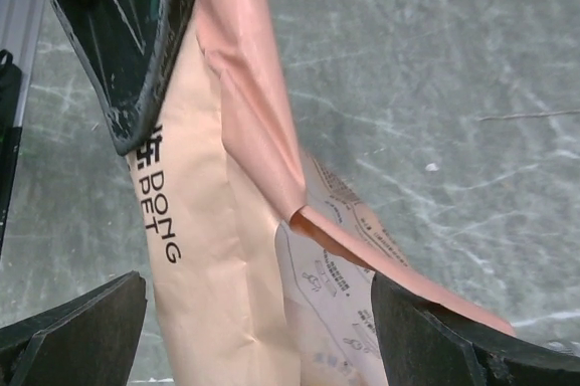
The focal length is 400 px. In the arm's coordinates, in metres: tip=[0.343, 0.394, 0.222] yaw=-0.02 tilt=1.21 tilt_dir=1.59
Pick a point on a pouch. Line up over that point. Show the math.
Pouch: pixel (233, 298)
Going straight down, the gripper lands at: (256, 284)
Offset right in the image ≈ -0.004 m
Offset up in the image ≈ -0.009 m
Image right, in the arm's axes = (cos(yaw), sin(yaw)) = (cos(-0.02), sin(-0.02)) = (1.000, -0.020)
Image up, in the arm's axes = (-sin(yaw), cos(yaw)) = (0.020, 1.000)
Move = offset right × image right + offset up × image up = -0.004 × (1.000, -0.020) + (-0.009) × (0.020, 1.000) = (-0.004, -0.009) m
New position = tip + move = (0.343, 0.394) + (-0.004, -0.009) = (0.339, 0.385) m
Length of the move = √((-0.004)² + (-0.009)²) = 0.010 m
Lined up before the move (within 0.02 m)? 0.010 < 0.02, so yes
